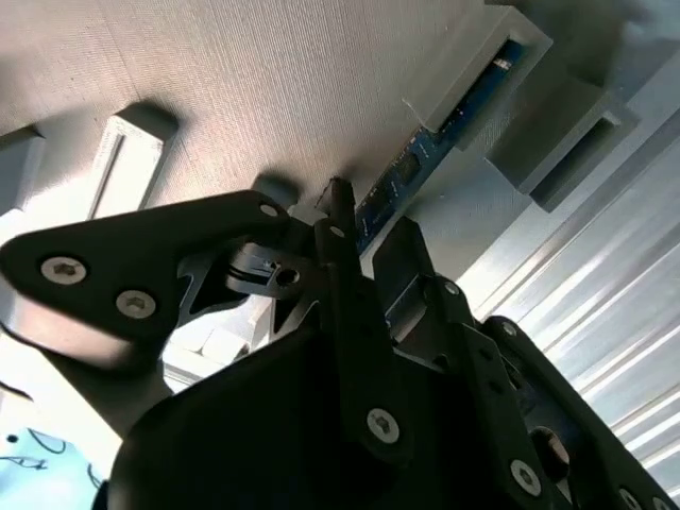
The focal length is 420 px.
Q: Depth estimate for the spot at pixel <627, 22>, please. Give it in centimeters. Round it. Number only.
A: 12
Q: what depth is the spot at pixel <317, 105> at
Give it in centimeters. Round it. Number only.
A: 13
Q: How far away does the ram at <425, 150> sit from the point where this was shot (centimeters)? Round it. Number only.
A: 13
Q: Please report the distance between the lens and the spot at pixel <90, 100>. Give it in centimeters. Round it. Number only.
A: 13
